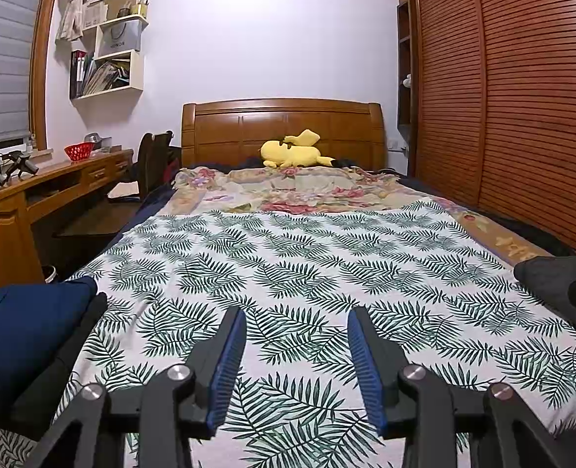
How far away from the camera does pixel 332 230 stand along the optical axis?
3.236 ft

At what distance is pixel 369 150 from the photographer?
2097mm

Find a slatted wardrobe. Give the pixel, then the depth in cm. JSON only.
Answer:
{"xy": [522, 96], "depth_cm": 81.1}

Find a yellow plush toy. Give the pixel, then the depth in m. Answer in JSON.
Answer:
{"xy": [294, 152], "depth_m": 1.876}

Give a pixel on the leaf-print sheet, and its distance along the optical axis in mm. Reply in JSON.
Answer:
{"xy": [301, 264], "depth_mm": 761}

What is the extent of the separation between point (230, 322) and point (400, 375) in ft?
0.213

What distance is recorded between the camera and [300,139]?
1920mm

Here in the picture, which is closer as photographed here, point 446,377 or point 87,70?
point 446,377

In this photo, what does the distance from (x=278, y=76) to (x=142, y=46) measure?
1084mm

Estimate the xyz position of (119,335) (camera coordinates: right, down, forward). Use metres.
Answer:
(-0.290, 0.173, 0.439)

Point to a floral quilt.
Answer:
[291,190]

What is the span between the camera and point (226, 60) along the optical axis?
1886 millimetres

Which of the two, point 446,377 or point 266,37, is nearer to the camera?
point 446,377

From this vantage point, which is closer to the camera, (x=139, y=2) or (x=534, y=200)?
(x=534, y=200)

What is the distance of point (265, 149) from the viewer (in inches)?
73.78

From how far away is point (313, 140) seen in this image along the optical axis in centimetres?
192.2

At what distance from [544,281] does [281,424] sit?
606 mm

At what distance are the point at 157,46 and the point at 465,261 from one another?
7.610 ft

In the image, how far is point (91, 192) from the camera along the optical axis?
1517 millimetres

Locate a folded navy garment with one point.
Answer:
[1, 337]

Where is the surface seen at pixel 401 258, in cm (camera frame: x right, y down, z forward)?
(30.4, 6.5, 77.1)

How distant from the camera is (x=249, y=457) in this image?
0.257m
